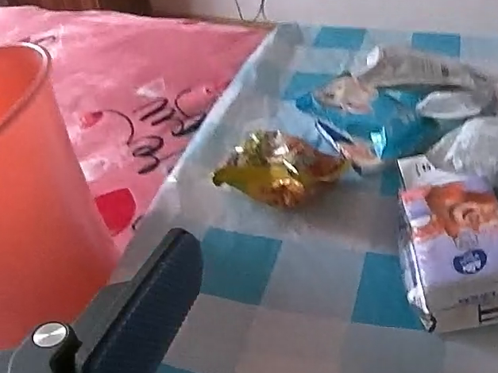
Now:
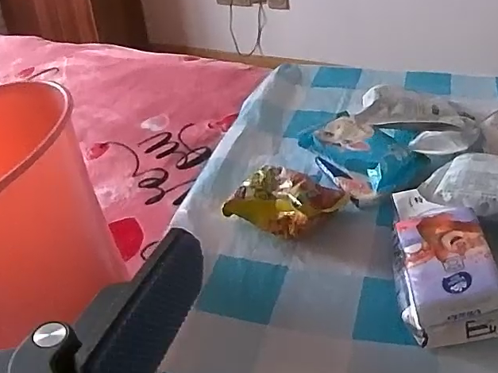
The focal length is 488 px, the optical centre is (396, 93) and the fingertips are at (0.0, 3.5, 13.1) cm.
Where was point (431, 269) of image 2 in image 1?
[440, 246]
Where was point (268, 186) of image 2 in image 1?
[262, 152]
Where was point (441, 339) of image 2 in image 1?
[450, 323]
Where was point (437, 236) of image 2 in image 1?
[447, 209]
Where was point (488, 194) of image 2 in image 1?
out of view
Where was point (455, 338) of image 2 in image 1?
[466, 322]
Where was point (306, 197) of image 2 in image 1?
[304, 164]
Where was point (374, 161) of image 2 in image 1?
[378, 125]
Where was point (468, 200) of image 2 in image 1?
[481, 168]
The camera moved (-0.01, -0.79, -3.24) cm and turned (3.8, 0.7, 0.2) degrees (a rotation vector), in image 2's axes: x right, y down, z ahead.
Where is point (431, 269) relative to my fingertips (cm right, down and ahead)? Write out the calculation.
In image 1: (440, 246)
Lens distortion: too large to triangulate
Estimated depth ≈ 27.0 cm
Right of the camera ≈ 2.0 cm
Down from the camera ≈ 10.3 cm
Offset = (right, down, depth) − fingertips = (2.0, 10.3, 27.0) − (0.0, 3.5, 13.1) = (2.0, 6.8, 13.9) cm
Is that point where the fingertips would close? no
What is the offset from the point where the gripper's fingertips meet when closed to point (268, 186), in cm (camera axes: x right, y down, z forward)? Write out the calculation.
In image 1: (262, 152)
Lens distortion: too large to triangulate
Estimated depth ≈ 37.1 cm
Right of the camera ≈ -10.1 cm
Down from the camera ≈ 7.3 cm
Offset = (right, down, depth) − fingertips = (-10.1, 7.3, 37.1) − (0.0, 3.5, 13.1) = (-10.1, 3.8, 24.0) cm
Is that point where the fingertips would close? no
